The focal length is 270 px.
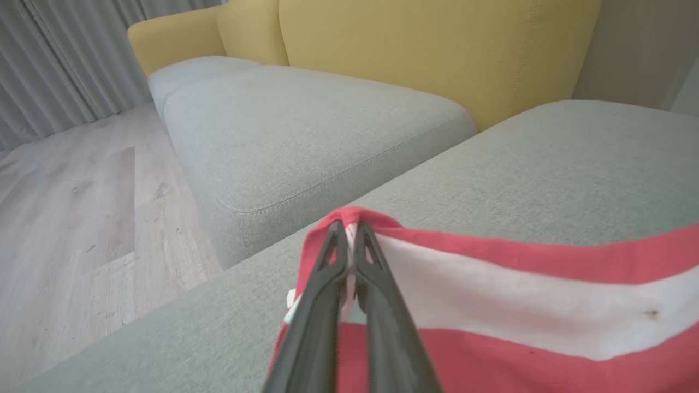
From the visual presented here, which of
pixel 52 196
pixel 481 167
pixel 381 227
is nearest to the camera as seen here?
pixel 381 227

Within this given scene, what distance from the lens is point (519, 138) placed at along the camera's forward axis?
0.351m

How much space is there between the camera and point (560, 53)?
1.725ft

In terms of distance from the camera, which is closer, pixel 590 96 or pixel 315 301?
pixel 315 301

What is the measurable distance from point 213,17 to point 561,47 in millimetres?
2381

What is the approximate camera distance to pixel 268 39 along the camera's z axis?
133.4 centimetres

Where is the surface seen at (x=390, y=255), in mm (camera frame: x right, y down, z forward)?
(17, 20, 111)

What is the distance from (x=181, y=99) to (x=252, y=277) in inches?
37.84

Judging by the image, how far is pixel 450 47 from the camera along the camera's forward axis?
1.930ft

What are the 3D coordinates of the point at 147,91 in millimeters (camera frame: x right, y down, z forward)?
(-2072, -1192, 2636)

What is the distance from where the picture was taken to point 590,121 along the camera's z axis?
363 mm

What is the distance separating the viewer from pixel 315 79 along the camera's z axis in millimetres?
821

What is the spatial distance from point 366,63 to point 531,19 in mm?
479

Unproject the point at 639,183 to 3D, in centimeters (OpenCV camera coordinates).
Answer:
(27.0, -2.4, 23.7)

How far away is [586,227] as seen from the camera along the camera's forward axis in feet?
0.667

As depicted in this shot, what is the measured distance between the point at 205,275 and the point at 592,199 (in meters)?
0.842

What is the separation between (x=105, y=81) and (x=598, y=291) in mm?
3597

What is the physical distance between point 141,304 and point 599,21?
1336 mm

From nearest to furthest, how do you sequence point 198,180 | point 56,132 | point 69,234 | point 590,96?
point 198,180 < point 590,96 < point 69,234 < point 56,132

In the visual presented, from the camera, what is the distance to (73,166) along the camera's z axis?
1.581m

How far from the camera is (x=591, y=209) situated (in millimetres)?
218

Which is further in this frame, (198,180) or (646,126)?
(198,180)

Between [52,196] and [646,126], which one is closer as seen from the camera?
[646,126]
